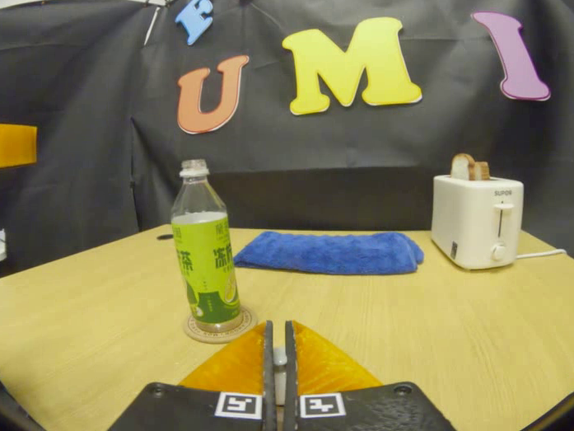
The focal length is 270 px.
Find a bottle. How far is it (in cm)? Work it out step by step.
Pixel: (200, 213)
Edge pixels: (176, 250), (230, 242)
Size in pixels = sqrt((230 - 176)^2 + (250 - 242)^2) = 55 px
Physical size: about 5.9 cm
Depth = focal length * physical size / size in pixels = 270 * 5.9 / 55 = 29.0 cm
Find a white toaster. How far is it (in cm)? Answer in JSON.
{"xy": [478, 207], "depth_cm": 33.4}
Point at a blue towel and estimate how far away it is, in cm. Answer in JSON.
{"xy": [383, 252], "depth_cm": 48.9}
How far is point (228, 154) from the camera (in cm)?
83.6
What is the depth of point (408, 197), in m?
0.619
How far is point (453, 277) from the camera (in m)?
0.366
